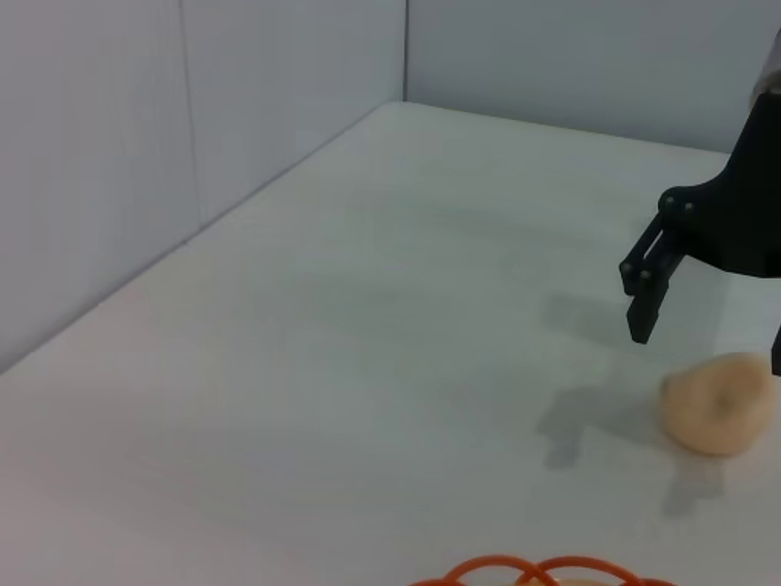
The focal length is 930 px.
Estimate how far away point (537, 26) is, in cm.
93.6
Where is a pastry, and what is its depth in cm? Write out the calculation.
Location: (717, 405)
Edge pixels: (657, 405), (775, 405)
Span in the image = 775 − 657 = 118 px
Physical span ≈ 6.4 cm
Depth = focal length × physical span / span in the image = 930 × 6.4 / 118 = 50.4 cm
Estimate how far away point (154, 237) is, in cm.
63.5
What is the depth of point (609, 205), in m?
0.797
